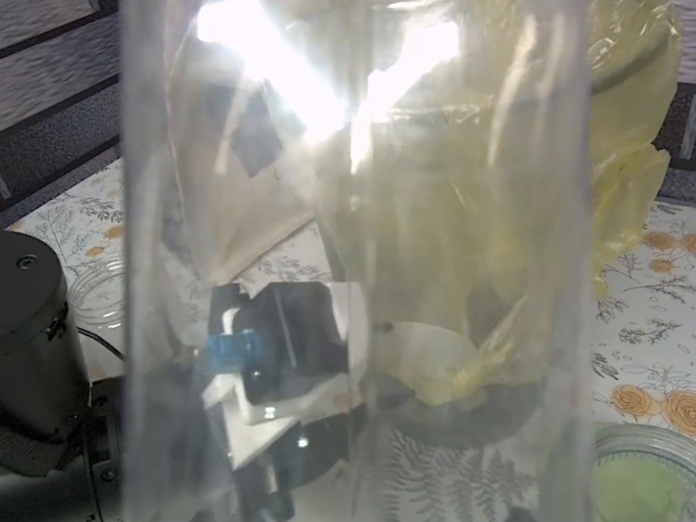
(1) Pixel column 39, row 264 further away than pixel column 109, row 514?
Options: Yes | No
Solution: No
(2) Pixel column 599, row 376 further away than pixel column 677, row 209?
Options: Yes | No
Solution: No
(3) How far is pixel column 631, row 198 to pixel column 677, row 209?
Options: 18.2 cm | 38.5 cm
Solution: 38.5 cm
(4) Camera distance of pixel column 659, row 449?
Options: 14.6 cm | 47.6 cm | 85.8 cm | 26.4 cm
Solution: 26.4 cm
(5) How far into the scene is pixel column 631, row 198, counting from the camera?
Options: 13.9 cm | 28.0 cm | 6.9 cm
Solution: 28.0 cm
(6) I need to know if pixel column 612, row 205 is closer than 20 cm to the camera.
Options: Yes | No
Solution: No
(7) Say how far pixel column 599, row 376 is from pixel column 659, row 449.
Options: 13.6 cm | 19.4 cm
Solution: 19.4 cm
